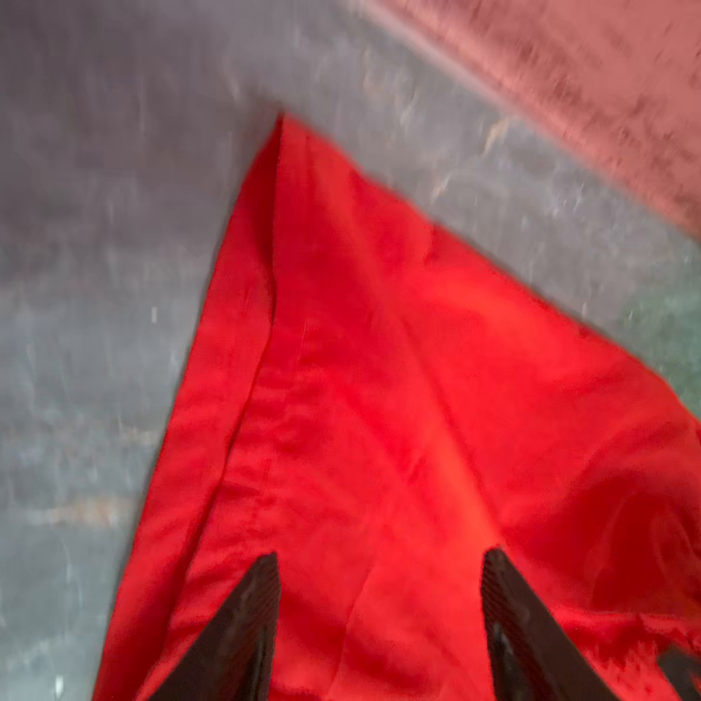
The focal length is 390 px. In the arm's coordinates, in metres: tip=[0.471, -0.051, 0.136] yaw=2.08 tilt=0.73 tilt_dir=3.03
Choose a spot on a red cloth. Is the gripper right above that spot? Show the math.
Red cloth: at (405, 422)
Spot straight below the gripper: (265, 480)
Gap right in the picture: about 0.067 m
Gap up in the picture: about 0.026 m
Picture right, in the arm's axes = (cos(yaw), sin(yaw)) = (cos(2.08), sin(2.08)) = (-0.487, 0.873)
Picture up, in the arm's axes = (-sin(yaw), cos(yaw)) = (-0.873, -0.487)
Move = gap right * picture right + gap up * picture up = 0.067 * (-0.487, 0.873) + 0.026 * (-0.873, -0.487) = (-0.055, 0.046) m
Target = tip + move = (0.471, -0.051) + (-0.055, 0.046) = (0.416, -0.005) m
Distance to move = sqrt((-0.055)^2 + 0.046^2) = 0.072 m
Lined up (within 0.02 m)? 0.072 >= 0.02, so no
